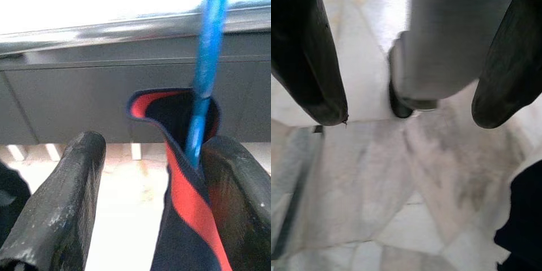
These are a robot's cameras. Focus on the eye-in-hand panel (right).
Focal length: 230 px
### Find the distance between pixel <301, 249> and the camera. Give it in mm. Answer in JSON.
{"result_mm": 533}

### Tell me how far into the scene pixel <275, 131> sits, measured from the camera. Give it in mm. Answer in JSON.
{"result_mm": 541}

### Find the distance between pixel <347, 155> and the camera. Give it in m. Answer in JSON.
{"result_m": 0.565}

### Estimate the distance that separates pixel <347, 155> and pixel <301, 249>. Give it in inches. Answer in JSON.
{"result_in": 9.7}

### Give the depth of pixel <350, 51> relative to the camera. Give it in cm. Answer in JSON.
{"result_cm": 57.1}

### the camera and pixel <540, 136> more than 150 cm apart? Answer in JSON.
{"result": false}

